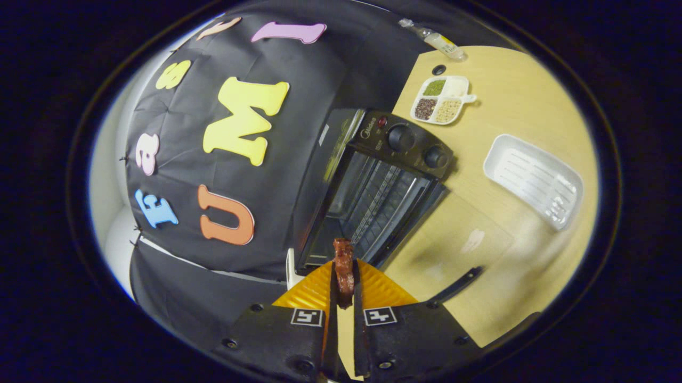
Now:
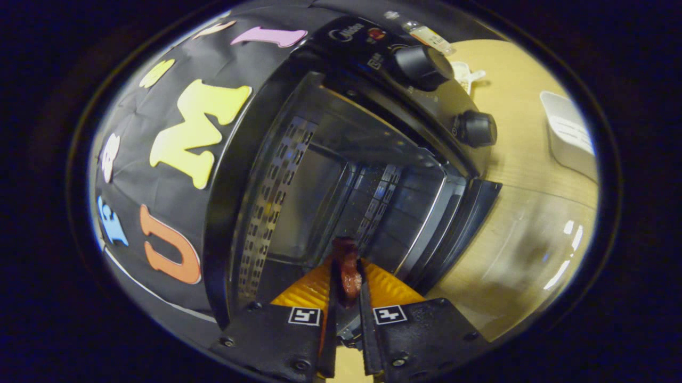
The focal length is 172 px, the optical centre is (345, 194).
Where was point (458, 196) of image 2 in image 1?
[424, 187]
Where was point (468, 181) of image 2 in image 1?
[431, 181]
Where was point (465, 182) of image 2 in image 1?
[429, 181]
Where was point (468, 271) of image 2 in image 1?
[430, 229]
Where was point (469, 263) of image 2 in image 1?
[431, 225]
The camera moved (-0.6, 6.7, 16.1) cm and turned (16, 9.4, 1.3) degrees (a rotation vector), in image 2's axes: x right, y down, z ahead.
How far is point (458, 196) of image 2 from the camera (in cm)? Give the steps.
Same point in image 1: (424, 187)
Lens distortion: too large to triangulate
Estimated depth ≈ 12.8 cm
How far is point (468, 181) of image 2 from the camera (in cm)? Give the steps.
Same point in image 1: (431, 181)
Lens distortion: too large to triangulate
Estimated depth ≈ 12.5 cm
